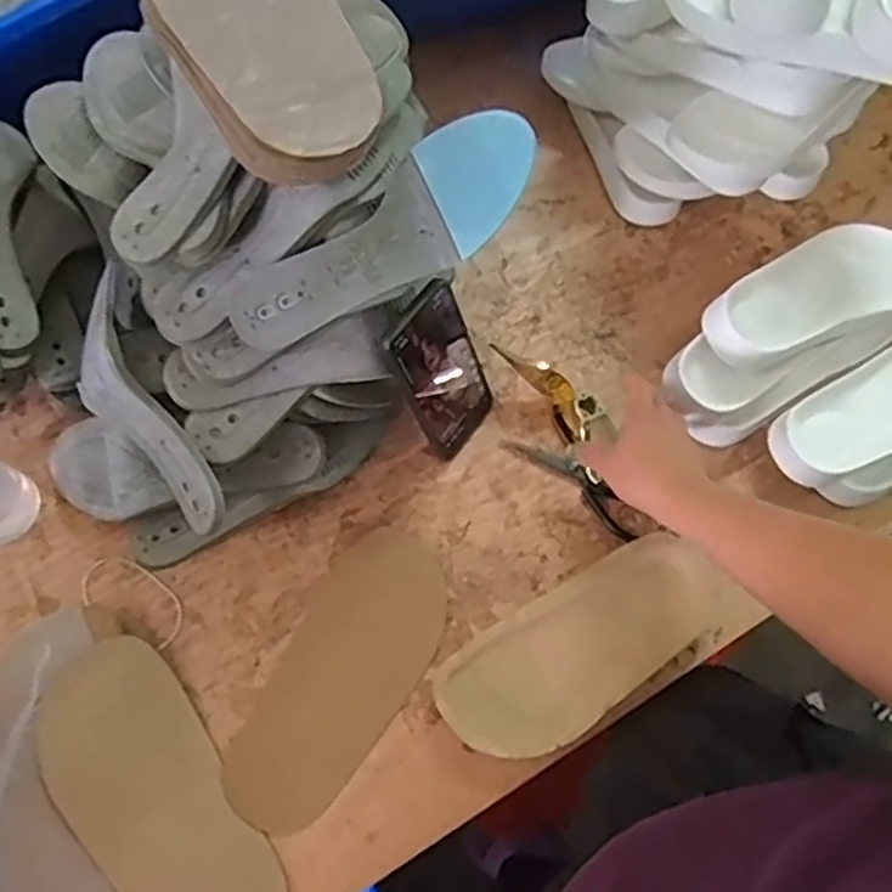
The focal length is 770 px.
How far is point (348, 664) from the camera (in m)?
0.62
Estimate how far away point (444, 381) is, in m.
0.64
